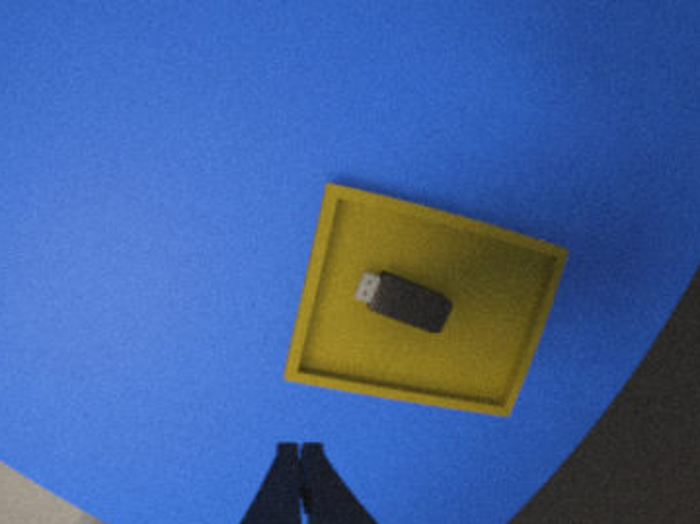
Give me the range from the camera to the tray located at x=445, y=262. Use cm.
24.5 cm
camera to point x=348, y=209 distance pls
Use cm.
23.3 cm
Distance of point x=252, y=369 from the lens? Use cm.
24.7 cm
